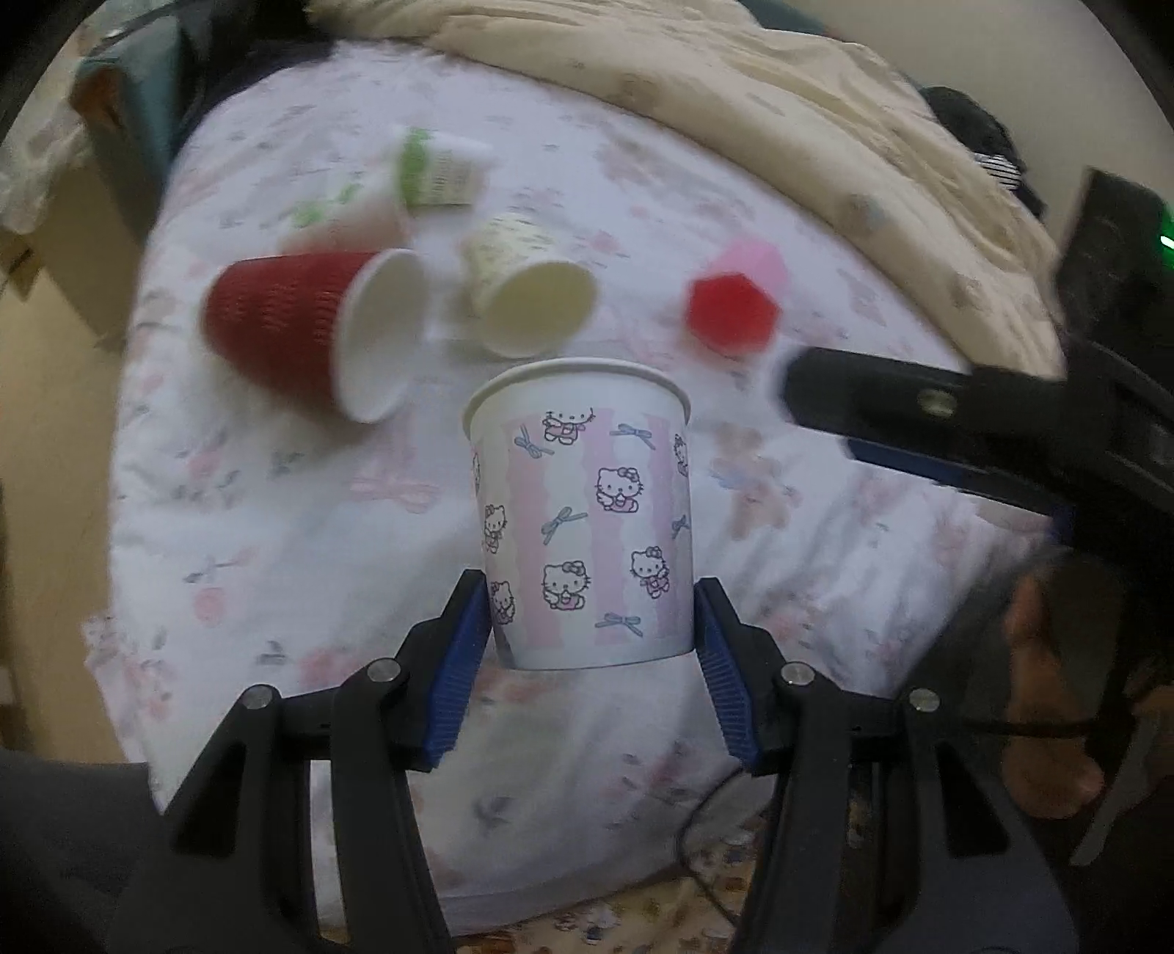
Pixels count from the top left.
<question>How wide must the gripper open to fit around the pink-flowered paper cup at column 580, row 459?</question>
<answer>5.4cm</answer>
<question>In this image, which is closer: the pink-flowered paper cup at column 580, row 459 or the red cup at column 328, row 329?</question>
<answer>The pink-flowered paper cup</answer>
